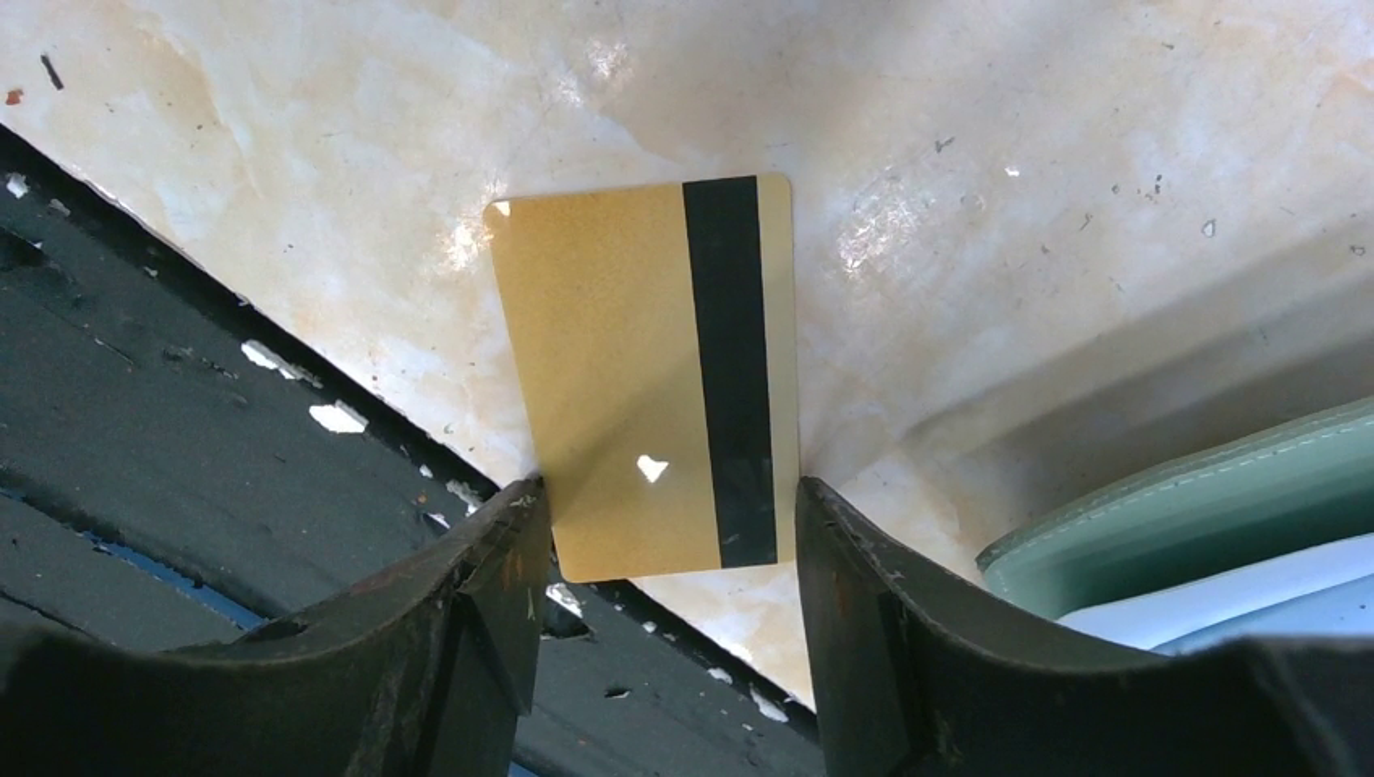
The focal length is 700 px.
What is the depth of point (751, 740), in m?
0.186
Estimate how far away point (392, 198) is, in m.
0.121
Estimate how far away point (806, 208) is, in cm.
12.2
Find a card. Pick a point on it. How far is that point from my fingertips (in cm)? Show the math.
Where the fingertips would meet: at (668, 490), depth ≈ 14.9 cm
Card: at (642, 271), depth ≈ 12.7 cm
Forward = object depth - fingertip depth = 12.7 - 14.9 = -2.2 cm
Right of the fingertips ≈ -0.4 cm
Down from the fingertips ≈ -4.3 cm
Total distance = √(forward² + right² + down²) = √((-2.2)² + (-0.4)² + (-4.3)²) = 4.8 cm
